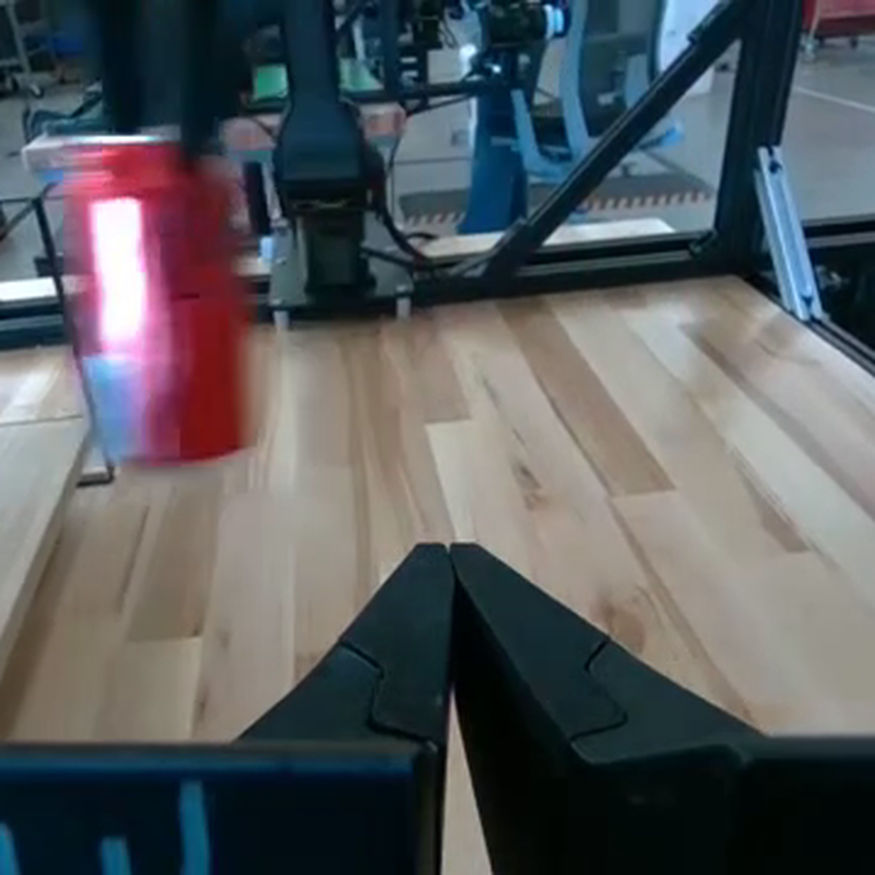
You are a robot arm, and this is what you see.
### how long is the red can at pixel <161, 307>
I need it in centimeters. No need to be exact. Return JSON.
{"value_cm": 11}

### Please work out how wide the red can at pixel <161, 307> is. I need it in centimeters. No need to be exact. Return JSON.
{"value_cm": 6}

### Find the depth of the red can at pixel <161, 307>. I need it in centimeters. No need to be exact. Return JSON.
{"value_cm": 28}

